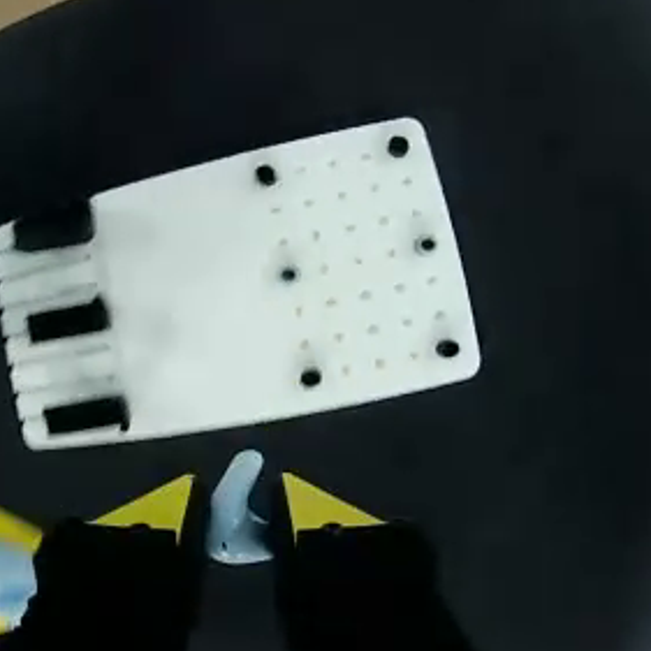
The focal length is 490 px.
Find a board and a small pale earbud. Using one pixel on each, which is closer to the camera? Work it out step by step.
Board: pixel (237, 286), depth ≈ 28.4 cm
Small pale earbud: pixel (237, 531), depth ≈ 9.7 cm
Comparison: 9.7 < 28.4
Closer to the camera: small pale earbud
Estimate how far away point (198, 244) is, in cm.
28.8
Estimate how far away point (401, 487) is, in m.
0.273
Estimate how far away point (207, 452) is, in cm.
29.2
